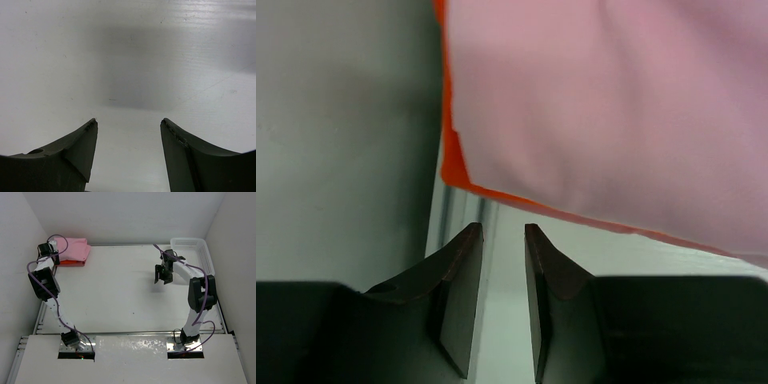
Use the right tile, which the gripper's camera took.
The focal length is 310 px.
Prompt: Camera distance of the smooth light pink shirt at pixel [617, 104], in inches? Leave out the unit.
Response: 4.2

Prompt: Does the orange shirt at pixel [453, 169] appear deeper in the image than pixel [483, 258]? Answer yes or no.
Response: No

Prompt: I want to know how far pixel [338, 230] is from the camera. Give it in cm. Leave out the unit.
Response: 20.1

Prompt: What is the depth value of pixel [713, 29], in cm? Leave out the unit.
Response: 9.8

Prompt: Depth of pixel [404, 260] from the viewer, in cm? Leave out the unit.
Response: 27.6

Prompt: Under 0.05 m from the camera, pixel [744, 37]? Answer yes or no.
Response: No

